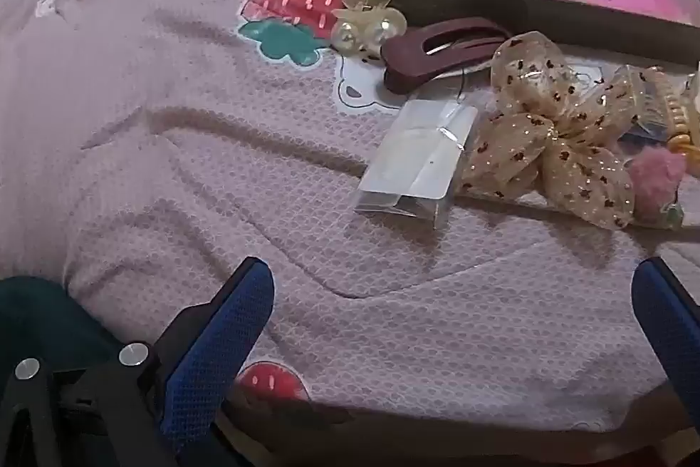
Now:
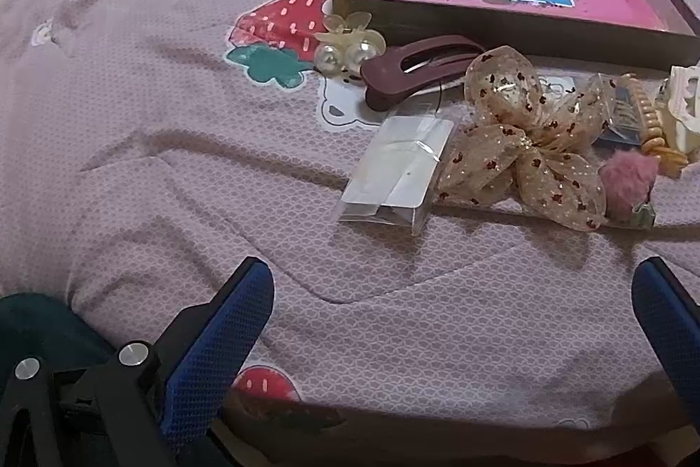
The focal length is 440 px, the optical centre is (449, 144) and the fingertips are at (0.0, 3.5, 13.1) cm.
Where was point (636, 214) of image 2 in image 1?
[664, 213]
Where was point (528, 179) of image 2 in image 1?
[554, 172]
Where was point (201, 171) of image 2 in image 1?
[208, 152]
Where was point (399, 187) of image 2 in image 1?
[421, 176]
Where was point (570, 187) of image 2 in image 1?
[598, 183]
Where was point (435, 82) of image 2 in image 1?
[457, 66]
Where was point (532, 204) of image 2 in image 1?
[557, 199]
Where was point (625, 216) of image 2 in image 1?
[652, 215]
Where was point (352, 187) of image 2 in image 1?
[370, 174]
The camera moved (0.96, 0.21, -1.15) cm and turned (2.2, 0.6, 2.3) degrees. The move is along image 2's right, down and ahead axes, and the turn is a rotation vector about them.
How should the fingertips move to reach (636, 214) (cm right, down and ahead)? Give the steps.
Same point in image 1: (664, 213)
Lens distortion: too large to triangulate
Estimated depth ≈ 20.5 cm
Right of the camera ≈ 9.4 cm
Down from the camera ≈ 3.5 cm
From the fingertips = (right, down, depth) - fingertips = (9.4, 3.5, 20.5) - (0.0, 3.5, 13.1) = (9.4, 0.0, 7.4) cm
Between the fingers? no
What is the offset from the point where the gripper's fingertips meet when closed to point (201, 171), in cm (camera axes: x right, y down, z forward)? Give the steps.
Same point in image 1: (208, 152)
Lens distortion: too large to triangulate
Estimated depth ≈ 20.9 cm
Right of the camera ≈ -13.3 cm
Down from the camera ≈ 1.5 cm
From the fingertips = (right, down, depth) - fingertips = (-13.3, 1.5, 20.9) - (0.0, 3.5, 13.1) = (-13.3, -2.0, 7.8) cm
Between the fingers? no
